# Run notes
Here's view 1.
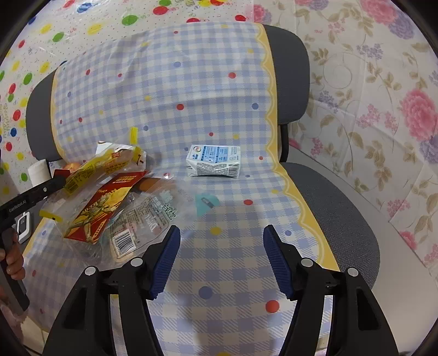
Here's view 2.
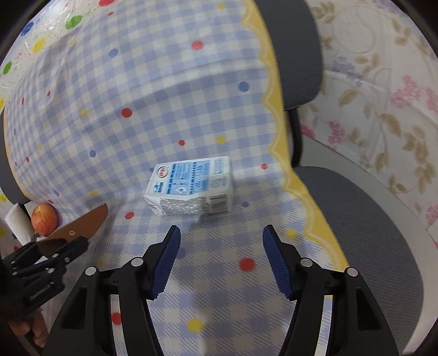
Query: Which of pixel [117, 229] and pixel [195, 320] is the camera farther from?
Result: pixel [117, 229]
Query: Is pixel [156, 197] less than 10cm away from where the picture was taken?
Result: no
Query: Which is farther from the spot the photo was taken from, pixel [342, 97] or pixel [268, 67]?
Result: pixel [342, 97]
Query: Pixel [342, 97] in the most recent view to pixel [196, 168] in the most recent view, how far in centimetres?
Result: 32.4cm
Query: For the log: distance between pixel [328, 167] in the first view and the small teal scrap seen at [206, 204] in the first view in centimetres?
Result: 39.3cm
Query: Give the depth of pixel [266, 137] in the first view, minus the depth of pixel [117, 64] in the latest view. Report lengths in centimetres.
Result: 21.7cm
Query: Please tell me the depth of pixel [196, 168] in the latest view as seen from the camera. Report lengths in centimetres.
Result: 21.7cm
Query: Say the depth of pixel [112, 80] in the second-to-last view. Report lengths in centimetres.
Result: 24.6cm
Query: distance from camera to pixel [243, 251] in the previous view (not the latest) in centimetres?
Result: 19.7cm
